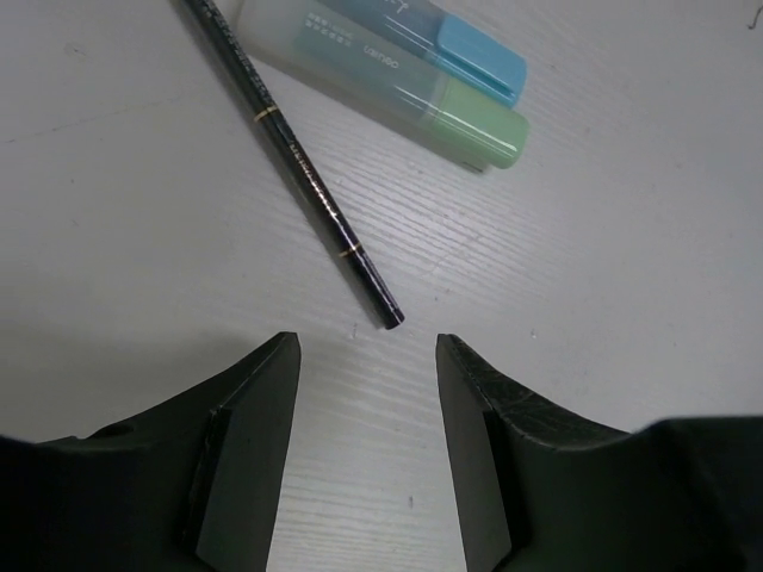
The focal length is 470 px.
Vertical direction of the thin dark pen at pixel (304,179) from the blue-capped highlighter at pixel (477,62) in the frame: down
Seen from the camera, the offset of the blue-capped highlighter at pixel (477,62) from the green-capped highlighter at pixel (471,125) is 0.003m right, 0.027m up and 0.004m forward.
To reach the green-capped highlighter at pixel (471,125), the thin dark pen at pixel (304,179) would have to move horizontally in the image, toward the right.
